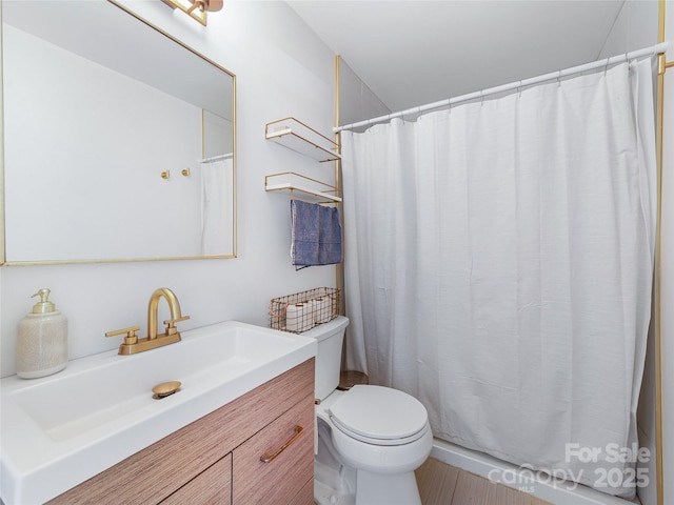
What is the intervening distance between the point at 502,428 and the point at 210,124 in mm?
1927

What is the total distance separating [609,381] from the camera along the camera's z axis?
1.24 m

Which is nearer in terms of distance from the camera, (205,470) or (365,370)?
(205,470)

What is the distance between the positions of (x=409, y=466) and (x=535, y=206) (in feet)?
4.03

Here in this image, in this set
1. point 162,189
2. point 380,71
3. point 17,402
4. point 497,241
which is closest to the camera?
point 17,402

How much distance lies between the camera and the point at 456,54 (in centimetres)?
194

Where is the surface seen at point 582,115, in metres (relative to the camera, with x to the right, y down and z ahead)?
(1.07, -0.60, 1.29)

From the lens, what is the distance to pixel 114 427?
0.50 meters

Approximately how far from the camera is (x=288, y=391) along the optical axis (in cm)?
86

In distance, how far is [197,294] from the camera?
1114 millimetres

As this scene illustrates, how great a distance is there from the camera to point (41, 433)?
50 centimetres

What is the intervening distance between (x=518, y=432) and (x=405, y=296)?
831 millimetres

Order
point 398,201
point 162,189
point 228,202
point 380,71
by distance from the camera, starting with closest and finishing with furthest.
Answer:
point 162,189, point 228,202, point 398,201, point 380,71

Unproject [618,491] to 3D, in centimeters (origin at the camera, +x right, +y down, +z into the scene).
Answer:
(120, 102, 126)

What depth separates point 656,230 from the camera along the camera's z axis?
1185mm

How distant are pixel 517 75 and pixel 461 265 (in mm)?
1652

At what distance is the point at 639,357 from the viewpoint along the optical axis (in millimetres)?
1207

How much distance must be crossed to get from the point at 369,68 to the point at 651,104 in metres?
1.55

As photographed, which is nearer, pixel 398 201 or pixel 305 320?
pixel 305 320

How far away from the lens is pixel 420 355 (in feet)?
5.54

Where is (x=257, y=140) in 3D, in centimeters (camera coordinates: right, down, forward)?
(-37, -52, 138)

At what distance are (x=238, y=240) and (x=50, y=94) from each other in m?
0.70

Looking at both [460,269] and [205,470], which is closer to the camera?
[205,470]
